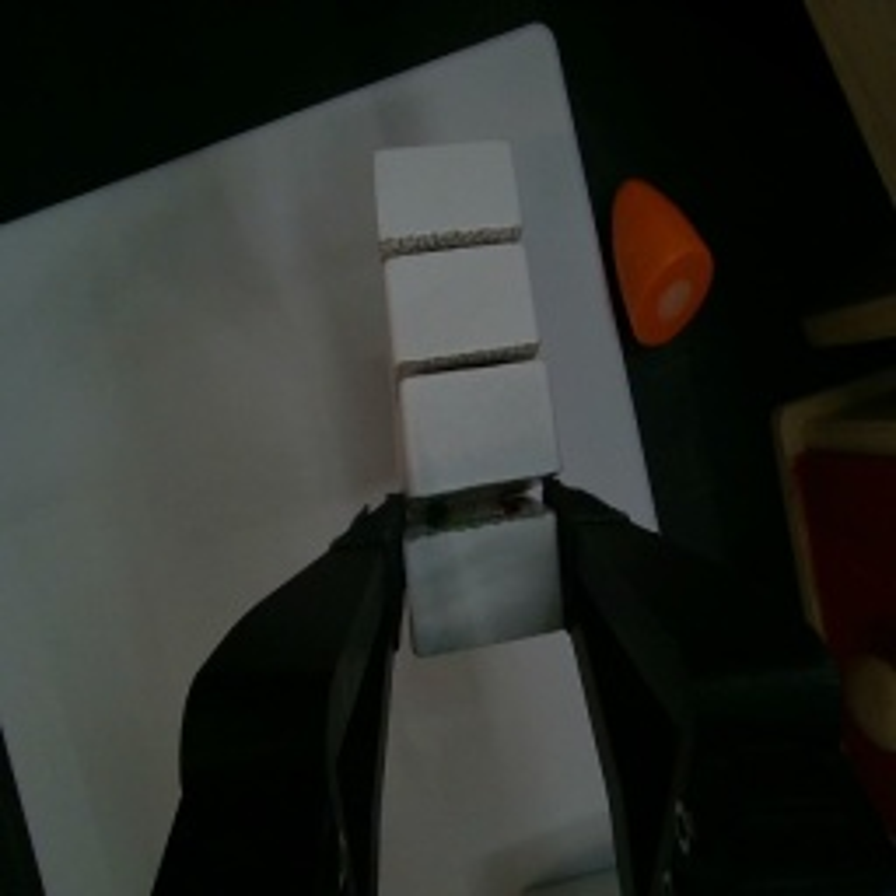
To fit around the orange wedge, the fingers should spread 3 cm.
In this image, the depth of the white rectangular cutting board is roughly 18 cm.
